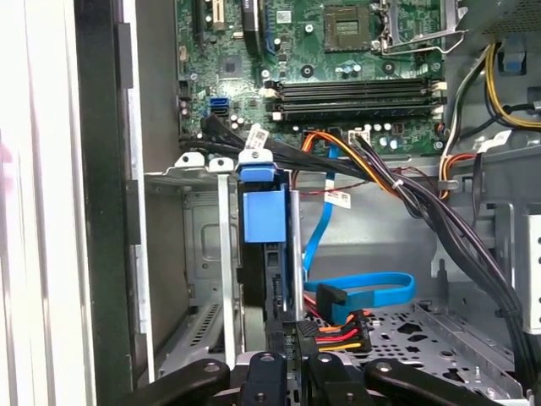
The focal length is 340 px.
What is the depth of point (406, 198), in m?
0.25
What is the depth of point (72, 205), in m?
0.34
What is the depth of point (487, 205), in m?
0.25
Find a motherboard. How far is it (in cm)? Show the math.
Location: (337, 50)
Endpoints: (179, 77), (441, 77)
Size in pixels = 441 − 179 = 262 px
Physical size ≈ 24.2 cm
Distance from the camera = focal length × physical size ÷ size in pixels = 340 × 24.2 ÷ 262 = 31.4 cm
